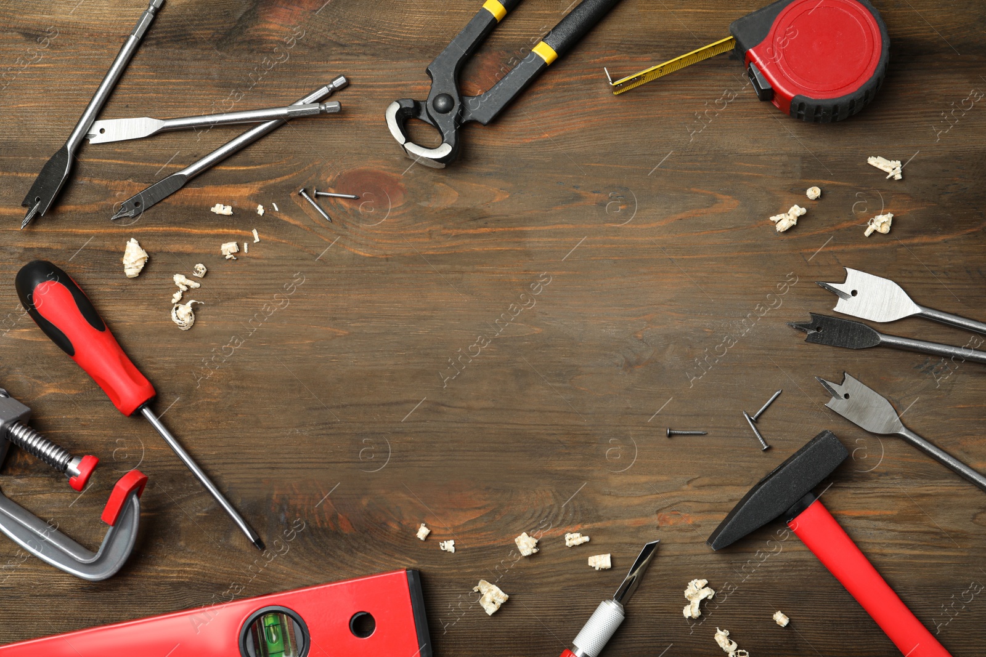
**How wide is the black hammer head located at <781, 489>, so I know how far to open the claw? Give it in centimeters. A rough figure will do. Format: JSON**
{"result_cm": 2}

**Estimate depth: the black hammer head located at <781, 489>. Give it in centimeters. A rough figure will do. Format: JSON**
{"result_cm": 40}

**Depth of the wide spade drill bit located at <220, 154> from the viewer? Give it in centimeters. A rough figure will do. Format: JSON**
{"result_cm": 45}

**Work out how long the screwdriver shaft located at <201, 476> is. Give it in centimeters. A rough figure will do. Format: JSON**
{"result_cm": 10}

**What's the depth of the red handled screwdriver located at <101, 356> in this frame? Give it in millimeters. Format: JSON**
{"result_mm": 425}

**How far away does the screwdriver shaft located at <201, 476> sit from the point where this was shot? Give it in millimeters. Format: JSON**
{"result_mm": 432}

